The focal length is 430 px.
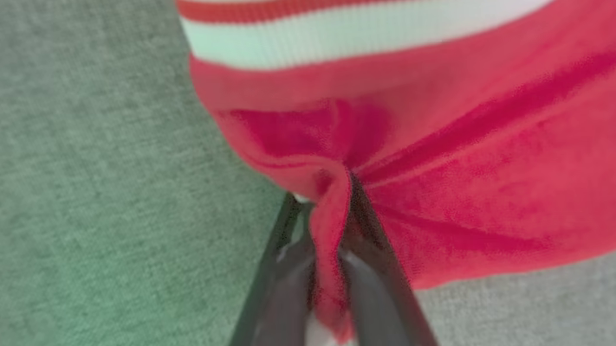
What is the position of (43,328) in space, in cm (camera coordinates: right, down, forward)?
(-5.5, 3.2, 9.4)

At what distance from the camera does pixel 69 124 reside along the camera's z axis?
0.080 meters

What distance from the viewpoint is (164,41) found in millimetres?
77

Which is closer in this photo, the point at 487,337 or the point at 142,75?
the point at 142,75

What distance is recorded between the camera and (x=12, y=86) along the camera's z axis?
0.253 ft

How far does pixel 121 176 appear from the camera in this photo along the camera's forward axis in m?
0.084

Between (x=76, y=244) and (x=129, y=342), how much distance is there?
2.5cm

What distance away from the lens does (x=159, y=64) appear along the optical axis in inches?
3.08

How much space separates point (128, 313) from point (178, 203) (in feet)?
0.089

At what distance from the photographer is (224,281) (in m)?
0.094

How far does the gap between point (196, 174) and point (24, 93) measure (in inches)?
1.34

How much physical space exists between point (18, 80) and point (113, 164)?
0.022 m

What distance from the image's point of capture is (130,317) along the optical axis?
0.311 feet

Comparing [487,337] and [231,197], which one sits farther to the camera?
[487,337]

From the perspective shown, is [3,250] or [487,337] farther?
[487,337]

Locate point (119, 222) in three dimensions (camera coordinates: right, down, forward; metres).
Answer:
(-0.037, 0.010, 0.087)

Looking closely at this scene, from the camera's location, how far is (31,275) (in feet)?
0.293
